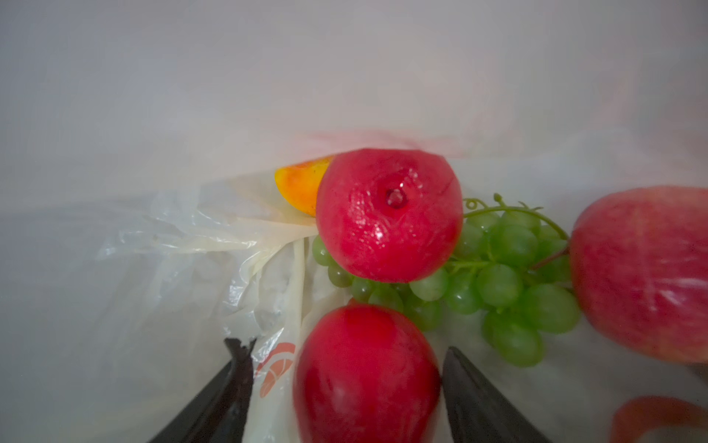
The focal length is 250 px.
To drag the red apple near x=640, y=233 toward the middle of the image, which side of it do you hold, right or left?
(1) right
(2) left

(2)

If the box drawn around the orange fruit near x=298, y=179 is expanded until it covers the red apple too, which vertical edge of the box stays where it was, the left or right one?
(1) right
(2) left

(2)

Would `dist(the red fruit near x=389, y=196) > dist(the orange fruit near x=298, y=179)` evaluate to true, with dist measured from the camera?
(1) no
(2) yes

(1)

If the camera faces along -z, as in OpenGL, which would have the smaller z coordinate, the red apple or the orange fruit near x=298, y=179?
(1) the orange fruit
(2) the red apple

(1)

